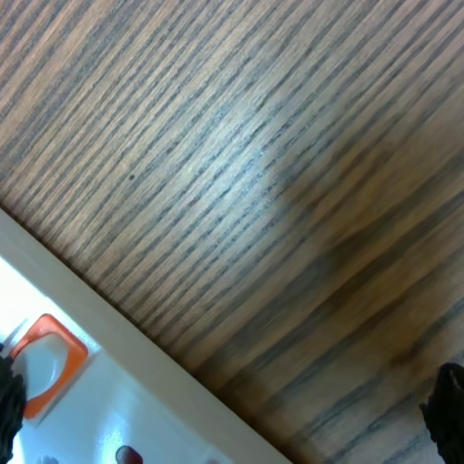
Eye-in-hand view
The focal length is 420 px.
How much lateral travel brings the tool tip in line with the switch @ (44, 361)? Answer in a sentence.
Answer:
The side-to-side move that centers the gripper on the switch @ (44, 361) is 4.6cm left.
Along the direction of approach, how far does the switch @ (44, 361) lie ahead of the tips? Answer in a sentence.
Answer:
The fingertips would draw level with the switch @ (44, 361) after a forward move of 0.7cm.
